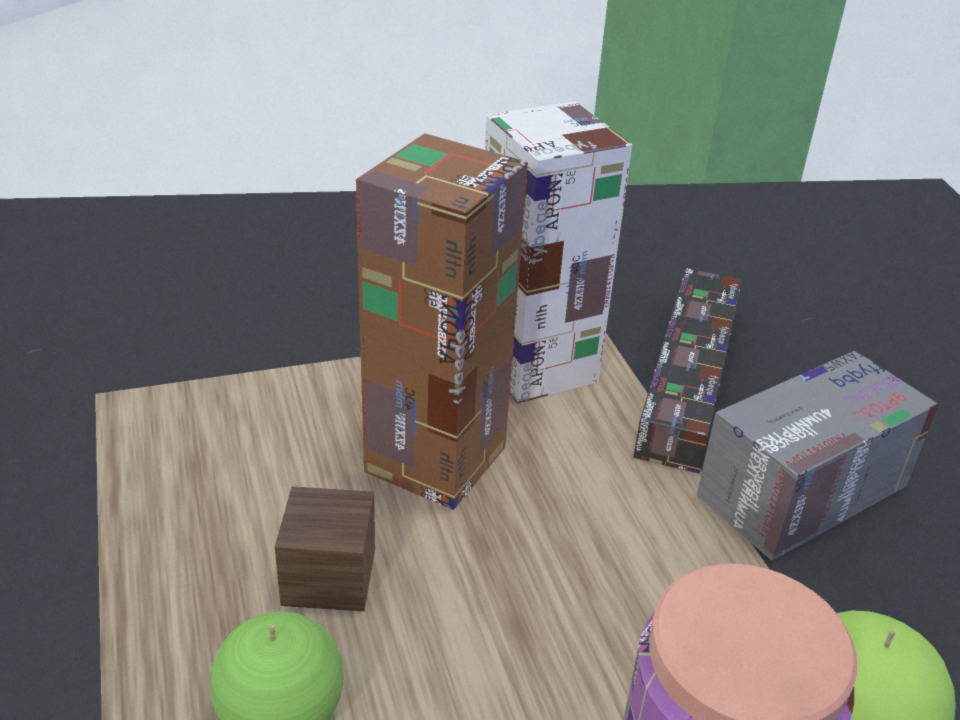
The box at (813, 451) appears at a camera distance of 0.623 m.
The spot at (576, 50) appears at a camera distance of 3.540 m.
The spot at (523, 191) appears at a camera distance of 0.603 m.
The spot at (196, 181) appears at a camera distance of 2.647 m.
